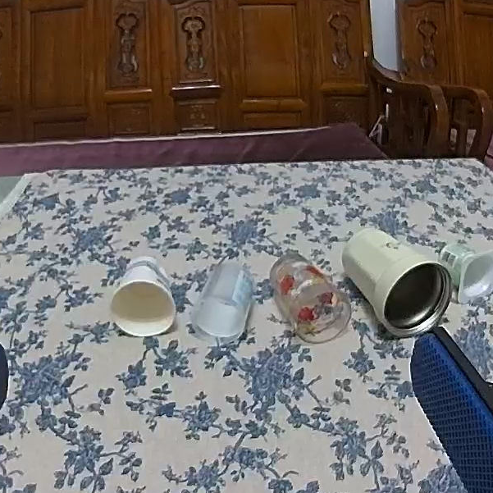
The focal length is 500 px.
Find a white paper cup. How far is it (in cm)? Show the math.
Position in the image: (140, 301)
Opposite edges: (110, 303), (170, 291)
Apparent span = √((170 − 110)² + (303 − 291)²) = 61 px
Physical span ≈ 6.7 cm
Distance from the camera = focal length × physical span ÷ apparent span = 500 × 6.7 ÷ 61 = 54.9 cm
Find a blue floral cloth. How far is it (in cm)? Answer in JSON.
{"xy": [273, 471], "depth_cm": 37.1}
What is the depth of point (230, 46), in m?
1.622
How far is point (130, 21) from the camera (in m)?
1.610
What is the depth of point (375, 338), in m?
0.523
